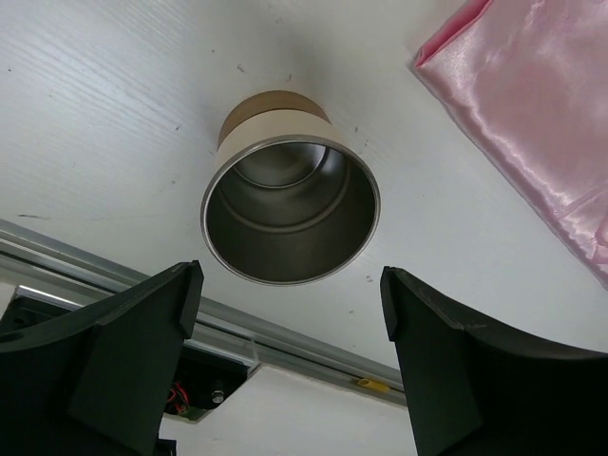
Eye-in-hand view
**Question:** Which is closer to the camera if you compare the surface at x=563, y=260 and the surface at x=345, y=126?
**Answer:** surface at x=345, y=126

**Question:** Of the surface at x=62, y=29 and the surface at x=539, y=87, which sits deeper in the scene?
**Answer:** surface at x=539, y=87

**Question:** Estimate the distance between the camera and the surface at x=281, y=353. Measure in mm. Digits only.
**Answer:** 359

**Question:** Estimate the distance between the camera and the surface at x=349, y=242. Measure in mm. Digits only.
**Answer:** 187

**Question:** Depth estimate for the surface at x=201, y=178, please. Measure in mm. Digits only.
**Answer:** 234

